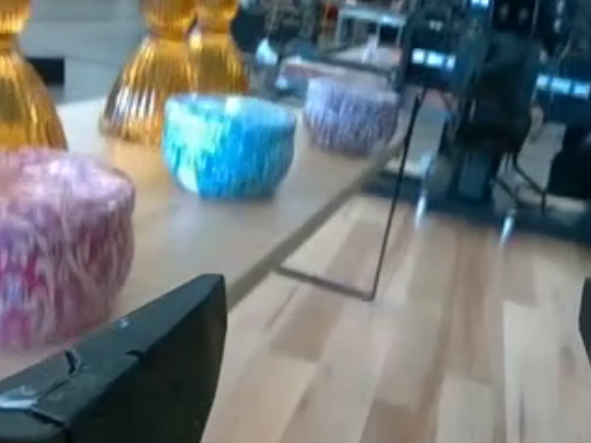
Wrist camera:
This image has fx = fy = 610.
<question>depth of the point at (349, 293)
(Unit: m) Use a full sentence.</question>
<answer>The distance between the lens and the point at (349, 293) is 0.533 metres.</answer>
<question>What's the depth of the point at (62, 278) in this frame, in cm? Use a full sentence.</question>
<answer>From the viewpoint of this photo, the point at (62, 278) is 16.1 centimetres away.</answer>
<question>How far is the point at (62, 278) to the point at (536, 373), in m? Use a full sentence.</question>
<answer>The distance from the point at (62, 278) to the point at (536, 373) is 0.392 metres.</answer>
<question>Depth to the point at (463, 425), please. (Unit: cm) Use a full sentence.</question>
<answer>The point at (463, 425) is at a depth of 38.4 centimetres.</answer>
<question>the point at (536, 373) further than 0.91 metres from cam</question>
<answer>No.</answer>
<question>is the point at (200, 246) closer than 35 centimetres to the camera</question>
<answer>Yes.</answer>
